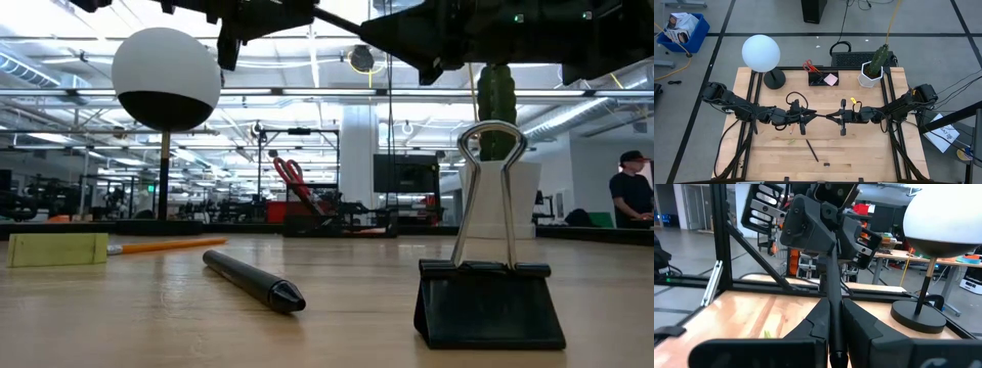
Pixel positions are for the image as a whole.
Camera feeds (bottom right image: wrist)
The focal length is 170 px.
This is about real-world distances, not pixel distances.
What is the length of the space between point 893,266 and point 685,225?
6257 millimetres

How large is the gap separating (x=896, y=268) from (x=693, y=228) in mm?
6209

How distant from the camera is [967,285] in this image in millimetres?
3347

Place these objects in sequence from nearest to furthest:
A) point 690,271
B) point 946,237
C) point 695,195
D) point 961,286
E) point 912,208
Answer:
point 946,237
point 912,208
point 690,271
point 961,286
point 695,195

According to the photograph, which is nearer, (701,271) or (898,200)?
(701,271)

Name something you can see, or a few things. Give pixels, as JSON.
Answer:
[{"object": "pen", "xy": [830, 304]}]

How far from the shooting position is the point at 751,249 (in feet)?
1.764

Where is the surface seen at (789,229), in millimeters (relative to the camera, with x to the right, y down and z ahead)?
(-32, -51, 180)

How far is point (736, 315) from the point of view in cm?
44.9

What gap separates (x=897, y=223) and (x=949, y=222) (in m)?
4.125

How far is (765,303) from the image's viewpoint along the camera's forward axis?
1.719 ft

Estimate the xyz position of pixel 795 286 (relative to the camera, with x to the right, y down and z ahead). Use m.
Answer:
(-0.083, 0.036, 0.599)

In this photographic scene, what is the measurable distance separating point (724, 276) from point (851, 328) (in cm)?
58.3

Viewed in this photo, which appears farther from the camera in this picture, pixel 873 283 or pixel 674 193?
pixel 674 193

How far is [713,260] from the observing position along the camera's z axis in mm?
3219

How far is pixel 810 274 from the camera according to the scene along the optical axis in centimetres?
220.4

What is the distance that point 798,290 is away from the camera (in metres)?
0.592

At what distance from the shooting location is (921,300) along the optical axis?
1.642 feet
